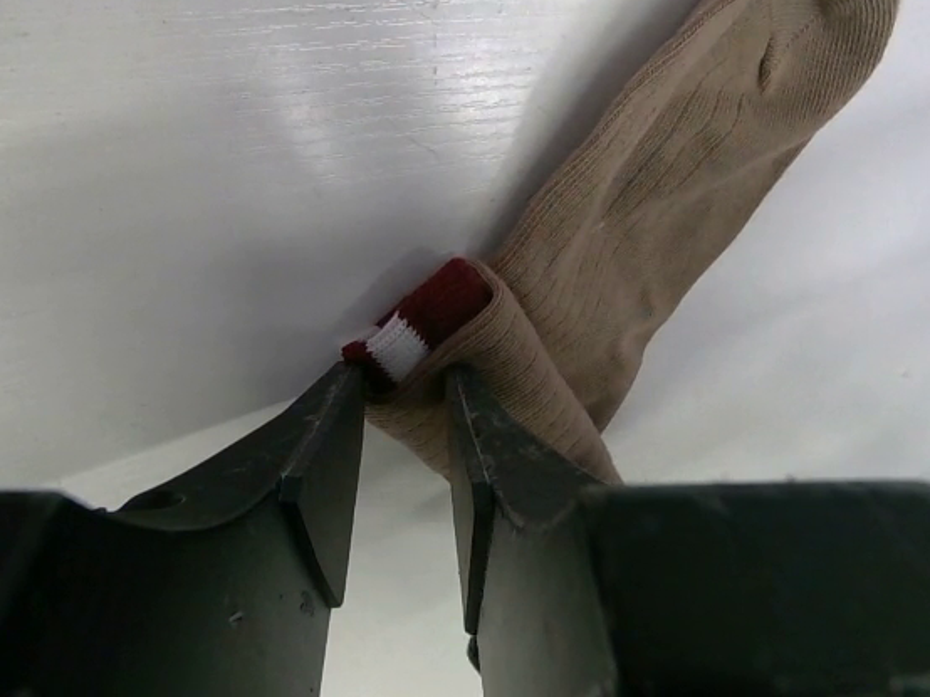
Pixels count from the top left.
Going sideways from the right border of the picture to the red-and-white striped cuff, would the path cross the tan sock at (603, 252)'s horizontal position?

Yes

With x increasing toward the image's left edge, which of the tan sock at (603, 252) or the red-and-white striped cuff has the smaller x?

The tan sock

